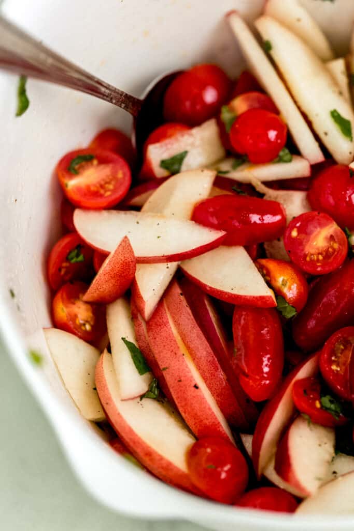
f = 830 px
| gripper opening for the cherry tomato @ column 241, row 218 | 1.6 cm |
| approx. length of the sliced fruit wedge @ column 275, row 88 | 6.2 cm |
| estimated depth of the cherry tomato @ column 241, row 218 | 26.9 cm |
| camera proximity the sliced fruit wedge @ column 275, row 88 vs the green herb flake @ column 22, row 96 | The green herb flake |
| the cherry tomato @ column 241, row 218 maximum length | 3.0 cm |
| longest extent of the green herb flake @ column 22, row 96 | 1.2 cm |
